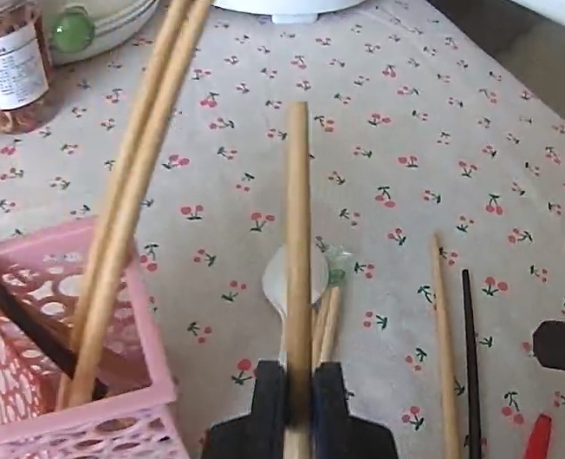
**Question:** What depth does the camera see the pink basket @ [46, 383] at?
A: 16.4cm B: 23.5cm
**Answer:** B

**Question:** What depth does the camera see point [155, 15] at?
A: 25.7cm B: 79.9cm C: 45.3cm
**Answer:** C

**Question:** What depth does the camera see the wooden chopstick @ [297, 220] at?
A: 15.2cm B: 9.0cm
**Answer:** A

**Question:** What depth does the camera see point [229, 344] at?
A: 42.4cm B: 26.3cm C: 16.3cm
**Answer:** B

